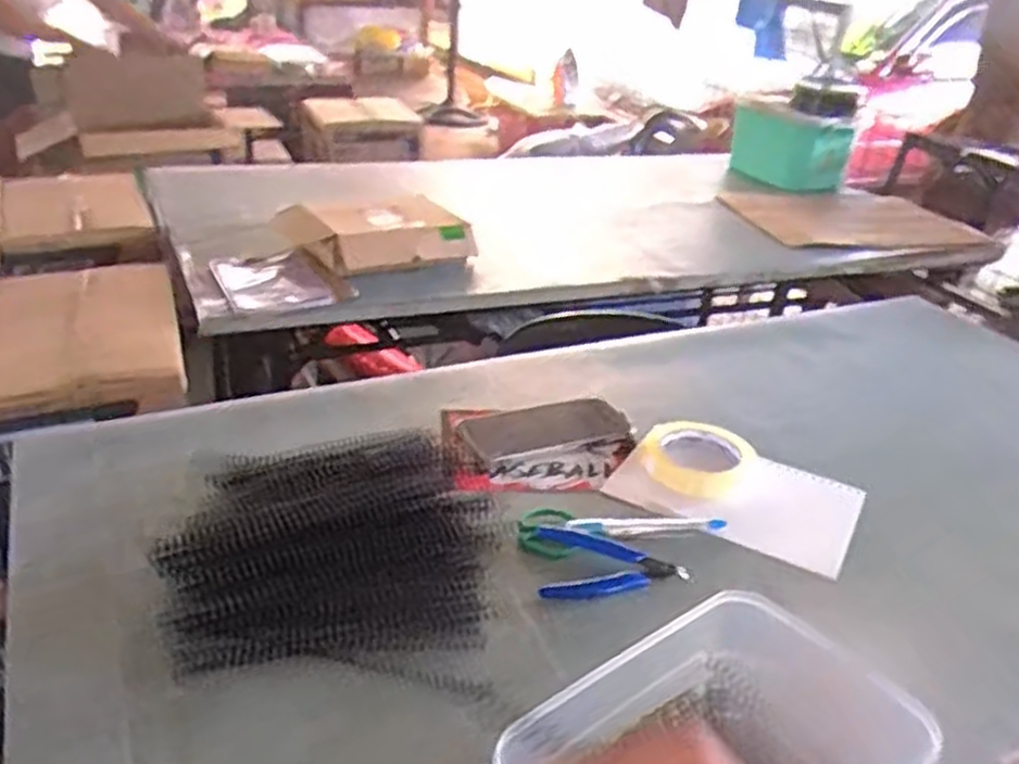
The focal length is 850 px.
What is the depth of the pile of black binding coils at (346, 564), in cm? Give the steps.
Edge pixels: (152, 546), (498, 546)
Actual span ≈ 27.9 cm
Apparent span = 498 - 152 = 346 px
Distance from the camera = focal length · actual span / apparent span = 850 · 27.9 / 346 = 68.5 cm
